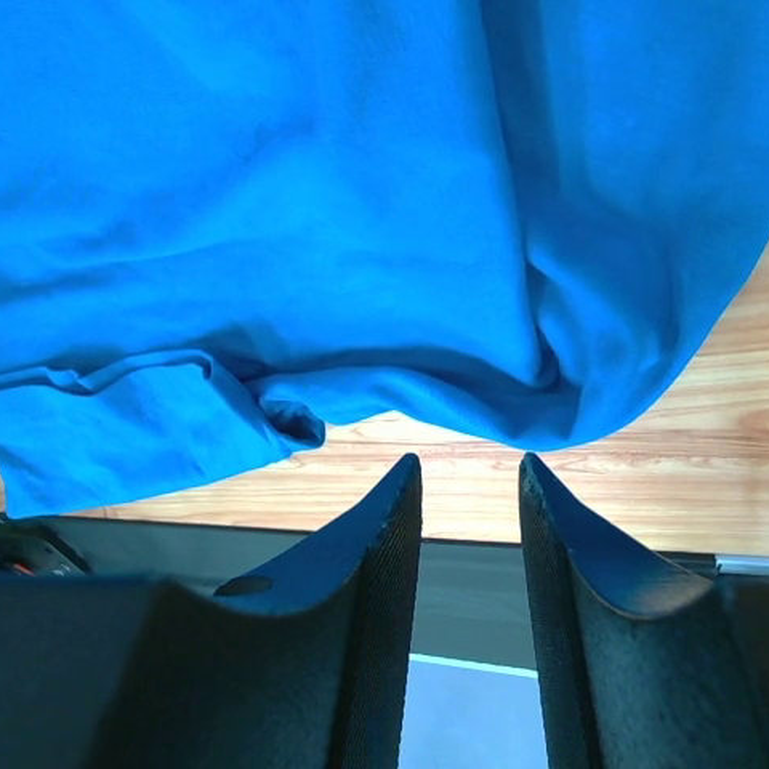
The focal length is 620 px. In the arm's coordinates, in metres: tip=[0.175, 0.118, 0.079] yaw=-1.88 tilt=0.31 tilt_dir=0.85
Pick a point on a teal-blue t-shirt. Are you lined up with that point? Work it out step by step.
Teal-blue t-shirt: at (269, 220)
Where the gripper would land: (519, 341)
Offset right in the image ≈ -0.078 m
Offset up in the image ≈ 0.028 m
Image right, in the arm's axes = (cos(yaw), sin(yaw)) = (cos(-1.88), sin(-1.88)) = (-0.304, -0.953)
Image up, in the arm's axes = (-sin(yaw), cos(yaw)) = (0.953, -0.304)
Move = offset right × image right + offset up × image up = -0.078 × (-0.304, -0.953) + 0.028 × (0.953, -0.304) = (0.050, 0.066) m
New position = tip + move = (0.175, 0.118) + (0.050, 0.066) = (0.225, 0.184) m
Length of the move = √(0.050² + 0.066²) = 0.083 m
Lined up (within 0.02 m)? 0.083 ≥ 0.02, so no
